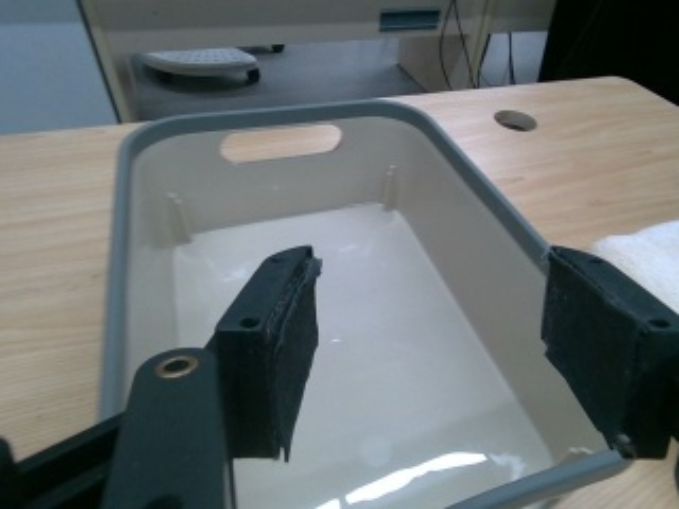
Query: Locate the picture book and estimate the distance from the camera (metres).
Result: Not in this picture
